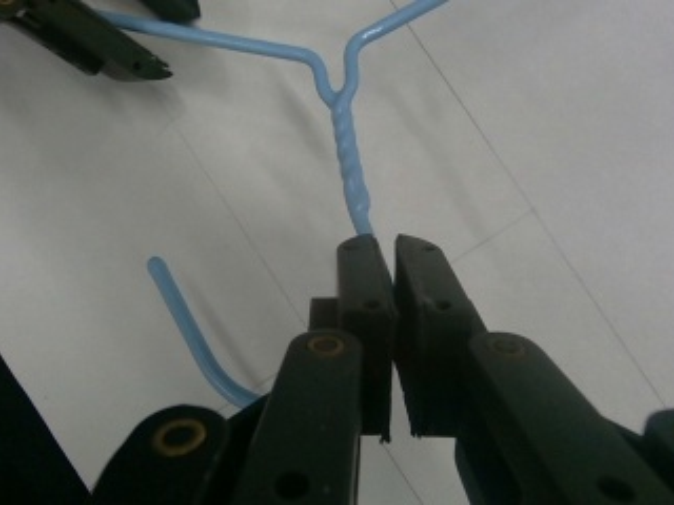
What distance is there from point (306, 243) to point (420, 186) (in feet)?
0.152

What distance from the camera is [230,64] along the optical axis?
6.67 inches

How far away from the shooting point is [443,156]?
16.5 cm

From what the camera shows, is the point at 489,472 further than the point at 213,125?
No

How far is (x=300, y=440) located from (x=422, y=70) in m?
0.146

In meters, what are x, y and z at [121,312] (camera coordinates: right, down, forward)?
(-0.082, 0.023, 0.175)

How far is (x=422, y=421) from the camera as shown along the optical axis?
0.252 feet

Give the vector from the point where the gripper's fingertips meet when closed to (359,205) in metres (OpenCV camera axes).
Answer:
(-0.002, -0.023, 0.049)

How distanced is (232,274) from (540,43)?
0.139 m

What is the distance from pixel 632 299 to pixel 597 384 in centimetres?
3.3

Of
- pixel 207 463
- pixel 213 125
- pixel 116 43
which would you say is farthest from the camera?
pixel 213 125

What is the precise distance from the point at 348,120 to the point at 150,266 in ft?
0.301

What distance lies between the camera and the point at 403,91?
0.165 m

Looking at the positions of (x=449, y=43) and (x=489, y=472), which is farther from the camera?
(x=449, y=43)

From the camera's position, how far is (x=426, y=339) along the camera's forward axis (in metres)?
0.073

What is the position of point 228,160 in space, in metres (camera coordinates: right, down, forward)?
(-0.040, -0.034, 0.171)

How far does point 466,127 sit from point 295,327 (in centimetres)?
9.6

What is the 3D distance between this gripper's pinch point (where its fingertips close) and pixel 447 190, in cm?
6.7

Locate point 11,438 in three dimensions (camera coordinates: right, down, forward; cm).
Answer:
(-18.5, 10.6, 26.1)

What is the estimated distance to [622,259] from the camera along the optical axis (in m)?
0.161

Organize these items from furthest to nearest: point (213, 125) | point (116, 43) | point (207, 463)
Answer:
point (213, 125) → point (116, 43) → point (207, 463)

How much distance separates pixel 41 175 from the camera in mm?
176

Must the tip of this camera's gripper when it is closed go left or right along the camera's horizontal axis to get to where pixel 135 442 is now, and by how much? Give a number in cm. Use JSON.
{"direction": "left", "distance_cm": 3.4}

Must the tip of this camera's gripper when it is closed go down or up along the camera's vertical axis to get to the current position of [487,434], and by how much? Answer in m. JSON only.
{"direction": "down", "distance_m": 0.018}

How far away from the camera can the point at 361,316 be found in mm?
75

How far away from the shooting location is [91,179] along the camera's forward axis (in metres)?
0.175

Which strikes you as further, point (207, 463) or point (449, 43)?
point (449, 43)
